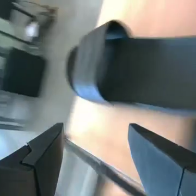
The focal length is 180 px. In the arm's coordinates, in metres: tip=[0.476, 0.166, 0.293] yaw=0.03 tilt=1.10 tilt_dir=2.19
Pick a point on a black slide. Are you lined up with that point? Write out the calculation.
Black slide: at (149, 71)
Spot straight below the gripper: (169, 152)
Error right in the image ≈ 0.002 m
Error up in the image ≈ 0.093 m
Image right, in the arm's axes = (cos(yaw), sin(yaw)) = (cos(0.03), sin(0.03)) = (1.000, 0.030)
Image up, in the arm's axes = (-sin(yaw), cos(yaw)) = (-0.030, 1.000)
Move = error right · image right + error up · image up = 0.002 · (1.000, 0.030) + 0.093 · (-0.030, 1.000) = (-0.001, 0.093) m
Target = tip + move = (0.476, 0.166) + (-0.001, 0.093) = (0.475, 0.259) m
Distance to move = √((-0.001)² + 0.093²) = 0.093 m
Lined up (within 0.02 m)? 0.093 ≥ 0.02, so no
